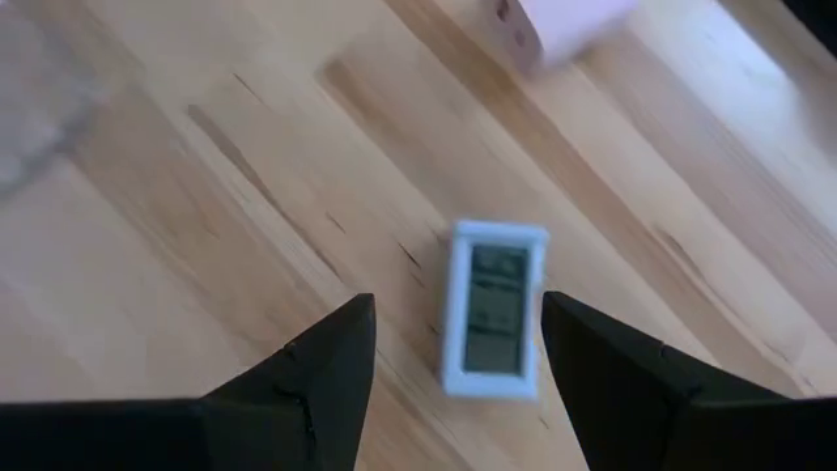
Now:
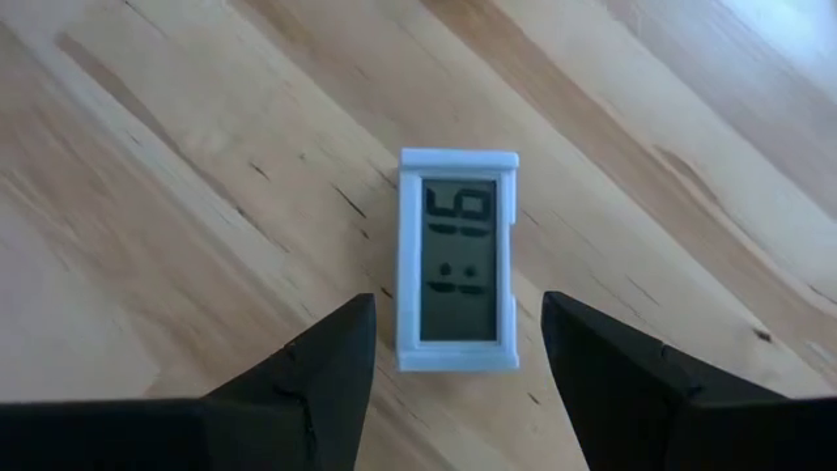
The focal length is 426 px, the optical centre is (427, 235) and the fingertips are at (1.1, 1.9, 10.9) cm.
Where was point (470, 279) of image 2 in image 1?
[502, 324]
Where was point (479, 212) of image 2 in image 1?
[513, 273]
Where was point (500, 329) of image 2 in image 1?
[522, 366]
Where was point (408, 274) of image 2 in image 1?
[455, 317]
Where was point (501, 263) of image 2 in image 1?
[526, 314]
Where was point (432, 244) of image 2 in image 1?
[475, 295]
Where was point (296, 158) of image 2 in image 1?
[368, 216]
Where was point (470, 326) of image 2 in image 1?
[500, 361]
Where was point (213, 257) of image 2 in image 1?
[297, 292]
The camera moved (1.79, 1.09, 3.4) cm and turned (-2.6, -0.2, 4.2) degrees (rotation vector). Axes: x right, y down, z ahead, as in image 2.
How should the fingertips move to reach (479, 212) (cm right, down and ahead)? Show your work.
Same point in image 1: (513, 273)
Lens distortion: small
Without the rotation = (513, 273) rotated by (2.6, 0.2, -4.2) degrees = (516, 247)
Parallax in x = 516 - 479 = 37 px
Pixels from centre = 516 - 427 = 89 px
Depth = (focal length × move right - pixels from centre × move ahead) / parallax = (426 × 1.79 - 89 × 3.4) / 37 = (762.54 - 302.6) / 37 = 459.94 / 37 = 12.4 cm
Right of the camera = (x - centre x) × depth / focal length = (479 - 427) × 12.4 / 426 = 1.5 cm
Down from the camera = (y - centre y) × depth / focal length = (212 - 235) × 12.4 / 426 = -0.7 cm
From the fingertips = (right, down, depth) - fingertips = (1.5, -0.7, 12.4) - (1.1, 1.9, 10.9) = (0.4, -2.6, 1.5) cm
Between the fingers? no
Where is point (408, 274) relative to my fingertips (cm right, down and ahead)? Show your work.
Same point in image 1: (455, 317)
Lens distortion: small
Without the rotation = (455, 317) rotated by (2.6, 0.2, -4.2) degrees = (461, 295)
Parallax in x = 461 - 408 = 53 px
Pixels from centre = 461 - 427 = 34 px
Depth = (focal length × move right - pixels from centre × move ahead) / parallax = (426 × 1.79 - 34 × 3.4) / 53 = (762.54 - 115.6) / 53 = 646.94 / 53 = 12.2 cm
Right of the camera = (x - centre x) × depth / focal length = (408 - 427) × 12.2 / 426 = -0.5 cm
Down from the camera = (y - centre y) × depth / focal length = (274 - 235) × 12.2 / 426 = 1.1 cm
From the fingertips = (right, down, depth) - fingertips = (-0.5, 1.1, 12.2) - (1.1, 1.9, 10.9) = (-1.6, -0.8, 1.3) cm
Between the fingers? maybe
